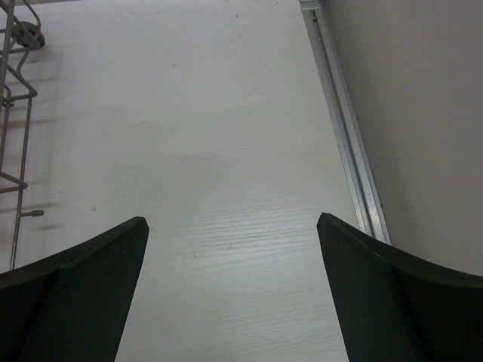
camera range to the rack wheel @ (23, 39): 38 centimeters.
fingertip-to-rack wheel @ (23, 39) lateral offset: Left: 27 centimeters.
